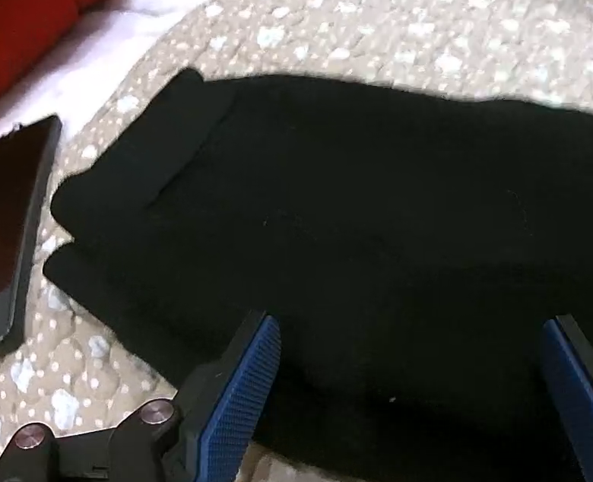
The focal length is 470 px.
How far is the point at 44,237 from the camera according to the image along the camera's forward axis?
0.20 m

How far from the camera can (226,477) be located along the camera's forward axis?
0.08 meters

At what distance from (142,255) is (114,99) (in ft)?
0.48

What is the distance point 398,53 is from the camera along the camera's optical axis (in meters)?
0.25

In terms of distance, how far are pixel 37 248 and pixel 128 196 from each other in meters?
0.07

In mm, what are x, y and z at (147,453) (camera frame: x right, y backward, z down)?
(-27, -71, 35)

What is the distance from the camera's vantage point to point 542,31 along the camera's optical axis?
24.9 centimetres

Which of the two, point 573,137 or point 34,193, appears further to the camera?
point 34,193

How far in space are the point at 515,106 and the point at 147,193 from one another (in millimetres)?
147

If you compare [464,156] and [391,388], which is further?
[464,156]

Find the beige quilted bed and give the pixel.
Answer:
(413,30)

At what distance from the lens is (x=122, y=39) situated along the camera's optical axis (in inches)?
12.36

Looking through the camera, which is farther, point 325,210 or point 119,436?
point 325,210

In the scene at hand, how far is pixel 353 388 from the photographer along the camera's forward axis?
0.13 metres

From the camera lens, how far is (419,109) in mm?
170

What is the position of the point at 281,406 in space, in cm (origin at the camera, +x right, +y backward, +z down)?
(-0.6, -13.3, 4.8)

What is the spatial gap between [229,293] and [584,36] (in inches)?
10.66

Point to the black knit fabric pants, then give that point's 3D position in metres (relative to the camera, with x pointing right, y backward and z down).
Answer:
[451,245], at (0.047, -0.137, 0.001)

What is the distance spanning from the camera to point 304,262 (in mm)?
144
